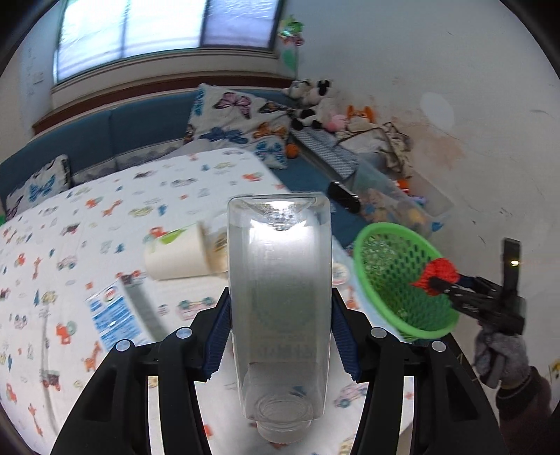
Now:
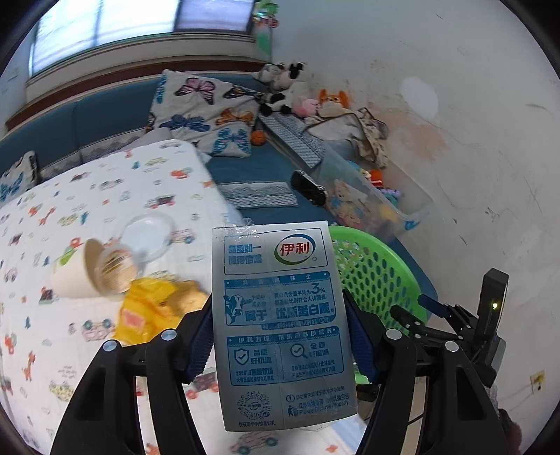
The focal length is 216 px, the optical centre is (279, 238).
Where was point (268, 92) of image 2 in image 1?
[298, 108]
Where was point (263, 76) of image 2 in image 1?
[293, 92]
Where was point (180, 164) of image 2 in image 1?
[249, 169]
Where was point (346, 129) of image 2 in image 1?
[374, 143]
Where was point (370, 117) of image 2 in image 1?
[395, 131]
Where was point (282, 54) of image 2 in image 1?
[307, 70]
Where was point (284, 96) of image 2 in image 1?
[313, 112]
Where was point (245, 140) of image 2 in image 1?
[281, 152]
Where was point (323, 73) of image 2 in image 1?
[349, 89]
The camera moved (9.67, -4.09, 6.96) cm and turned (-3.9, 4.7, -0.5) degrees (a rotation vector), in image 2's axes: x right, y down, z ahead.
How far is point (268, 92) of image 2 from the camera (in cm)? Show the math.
Match in image 1: (298, 108)
Lens distortion: too large to triangulate
Estimated depth ≈ 109.4 cm
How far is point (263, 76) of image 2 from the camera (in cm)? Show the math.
Match in image 1: (293, 92)
Lens distortion: too large to triangulate
Estimated depth ≈ 100.9 cm
